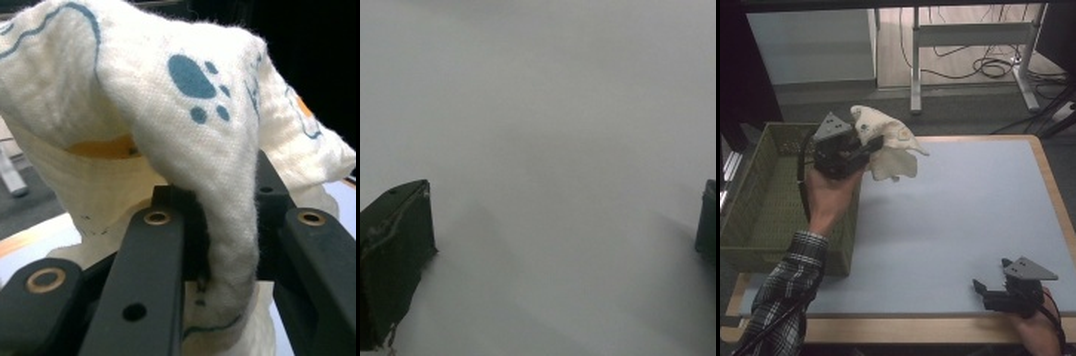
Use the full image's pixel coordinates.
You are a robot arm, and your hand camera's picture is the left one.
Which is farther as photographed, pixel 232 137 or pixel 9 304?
pixel 232 137

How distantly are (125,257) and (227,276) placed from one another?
0.099 ft

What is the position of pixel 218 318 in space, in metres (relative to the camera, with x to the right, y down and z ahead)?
(0.011, 0.039, 0.089)

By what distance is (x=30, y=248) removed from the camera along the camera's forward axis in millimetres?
399

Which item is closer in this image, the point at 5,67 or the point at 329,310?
the point at 329,310

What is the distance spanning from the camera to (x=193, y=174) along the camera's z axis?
75 millimetres

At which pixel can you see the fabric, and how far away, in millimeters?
(192, 112), 74 millimeters

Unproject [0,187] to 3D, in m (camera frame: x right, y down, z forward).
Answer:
(-0.787, 0.043, 1.467)

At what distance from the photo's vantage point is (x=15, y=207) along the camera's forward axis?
4.513ft

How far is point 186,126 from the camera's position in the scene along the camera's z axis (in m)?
0.074

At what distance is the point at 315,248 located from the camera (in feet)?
0.215

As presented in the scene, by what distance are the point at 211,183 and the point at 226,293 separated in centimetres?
3.1

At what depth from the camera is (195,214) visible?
0.084 m

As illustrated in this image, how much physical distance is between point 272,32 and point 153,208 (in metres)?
1.420

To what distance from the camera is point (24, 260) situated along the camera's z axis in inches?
15.13

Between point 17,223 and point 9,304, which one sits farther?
point 17,223

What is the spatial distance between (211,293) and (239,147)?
0.040 meters

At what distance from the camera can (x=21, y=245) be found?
0.407m
